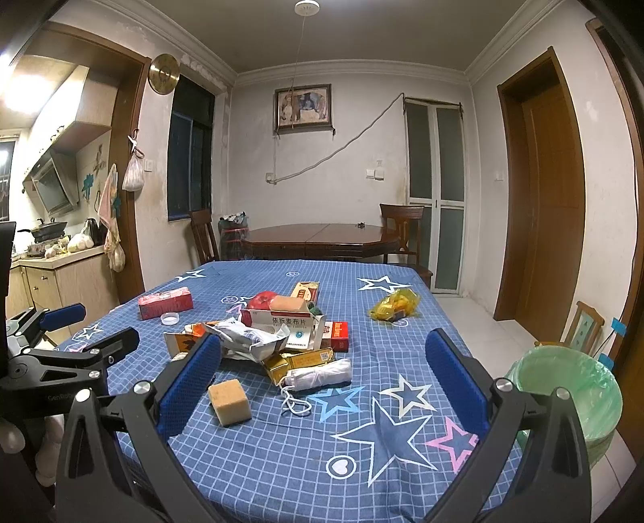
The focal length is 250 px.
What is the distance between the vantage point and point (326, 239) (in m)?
1.395

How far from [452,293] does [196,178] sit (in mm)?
2929

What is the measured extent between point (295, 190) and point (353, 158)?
65.9 centimetres

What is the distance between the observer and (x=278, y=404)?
25.8 cm

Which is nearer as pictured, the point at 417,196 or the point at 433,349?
the point at 433,349

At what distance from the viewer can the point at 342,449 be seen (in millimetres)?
193

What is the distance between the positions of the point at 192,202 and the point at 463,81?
311.4cm

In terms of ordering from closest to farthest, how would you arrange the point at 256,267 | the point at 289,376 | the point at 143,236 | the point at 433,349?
the point at 433,349, the point at 289,376, the point at 256,267, the point at 143,236

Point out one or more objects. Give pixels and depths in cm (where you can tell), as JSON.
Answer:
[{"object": "red carton", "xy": [166, 303], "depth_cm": 46.6}, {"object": "crumpled white wrapper", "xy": [252, 340], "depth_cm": 28.8}, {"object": "green-lined bin", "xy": [591, 392]}, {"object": "wooden chair", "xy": [584, 328]}, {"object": "yellow sponge block", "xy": [230, 401], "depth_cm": 22.1}, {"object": "white medicine box", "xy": [281, 320], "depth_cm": 36.5}]

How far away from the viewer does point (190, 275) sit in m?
0.752

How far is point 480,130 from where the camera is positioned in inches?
73.45

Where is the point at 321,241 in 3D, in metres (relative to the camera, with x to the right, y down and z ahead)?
(-0.018, -0.128, 1.325)

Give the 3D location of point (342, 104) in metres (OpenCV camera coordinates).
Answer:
(0.179, -1.614, 2.097)

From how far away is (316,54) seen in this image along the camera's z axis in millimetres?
1802

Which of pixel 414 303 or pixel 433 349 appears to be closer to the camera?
pixel 433 349

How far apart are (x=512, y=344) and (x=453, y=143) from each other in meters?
1.971

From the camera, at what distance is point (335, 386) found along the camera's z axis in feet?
0.956

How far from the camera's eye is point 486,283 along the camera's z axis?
2.034 m
